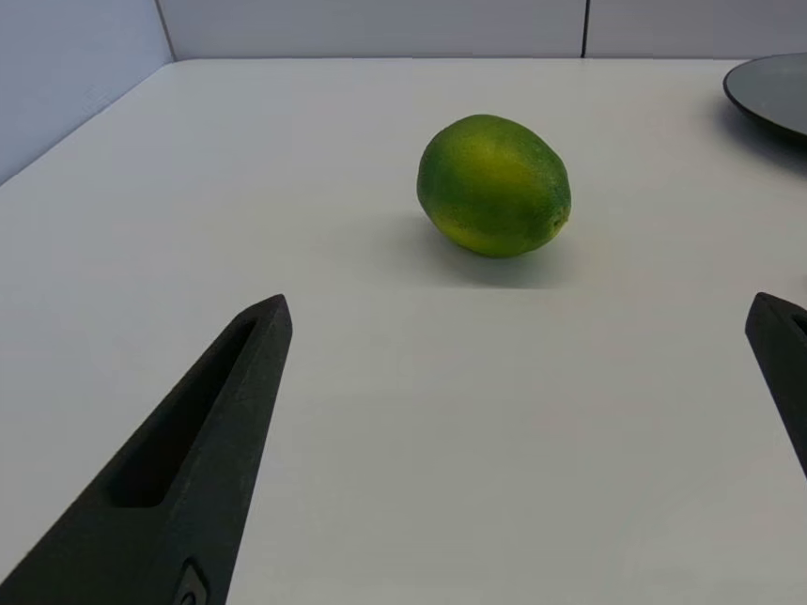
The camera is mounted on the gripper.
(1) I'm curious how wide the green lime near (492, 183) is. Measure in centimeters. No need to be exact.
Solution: About 8 cm, judging by the image.
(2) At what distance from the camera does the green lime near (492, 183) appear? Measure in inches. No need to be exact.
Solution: 11 in.
